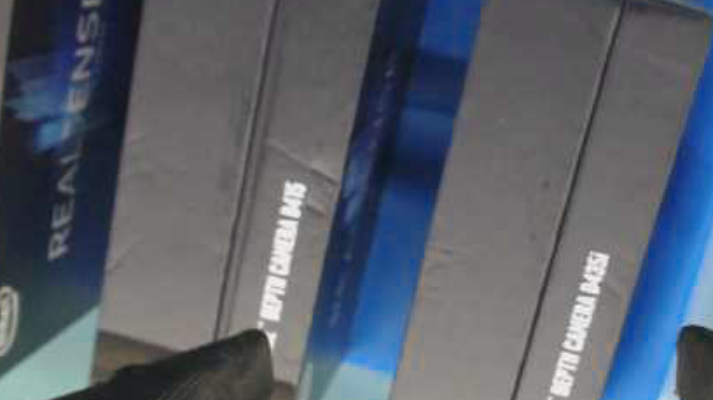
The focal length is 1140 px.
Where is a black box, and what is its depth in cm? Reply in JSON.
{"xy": [544, 34], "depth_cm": 25.8}
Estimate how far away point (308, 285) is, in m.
0.288
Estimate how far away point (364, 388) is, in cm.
38.4
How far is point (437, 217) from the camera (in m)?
0.276
